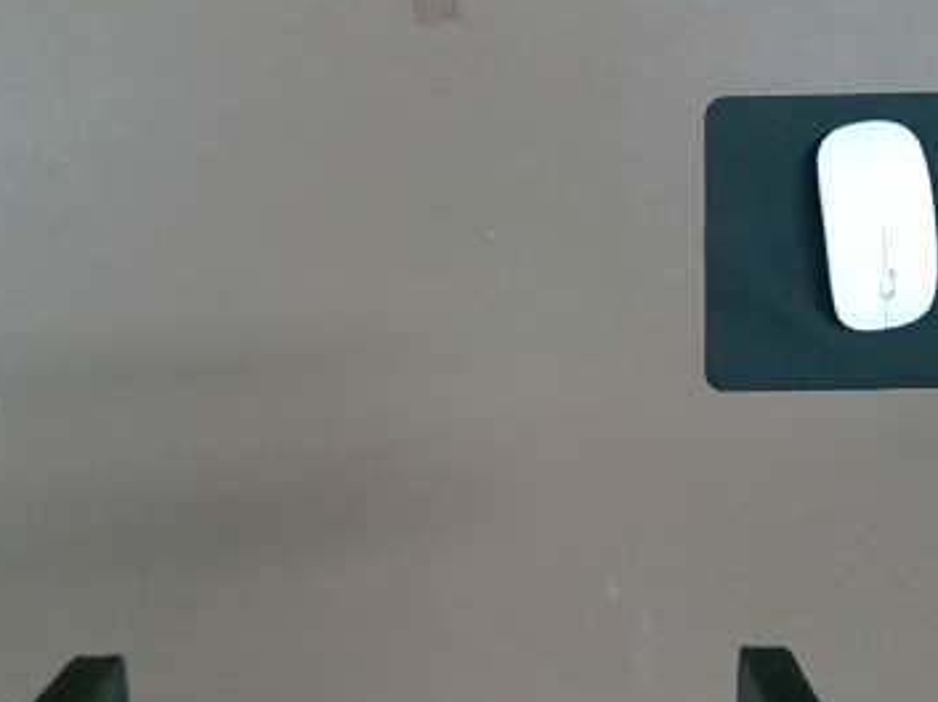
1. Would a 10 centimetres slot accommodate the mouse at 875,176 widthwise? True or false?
True
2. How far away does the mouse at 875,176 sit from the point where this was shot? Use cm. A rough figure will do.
55
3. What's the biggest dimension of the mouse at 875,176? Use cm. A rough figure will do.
11
